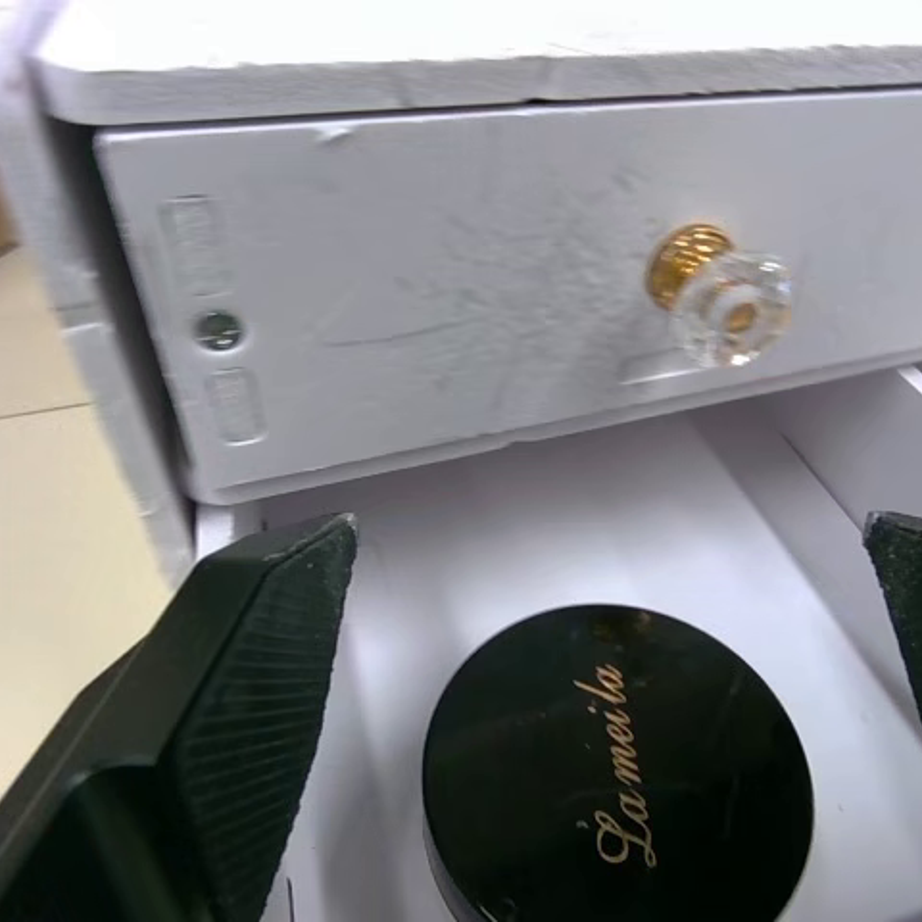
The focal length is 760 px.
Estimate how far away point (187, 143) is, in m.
0.078
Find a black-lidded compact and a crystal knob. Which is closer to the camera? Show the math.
Black-lidded compact: at (615, 773), depth ≈ 8.4 cm
Crystal knob: at (727, 298), depth ≈ 10.7 cm
Comparison: 8.4 < 10.7
Closer: black-lidded compact
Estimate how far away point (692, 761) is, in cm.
8.6
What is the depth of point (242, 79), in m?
0.079
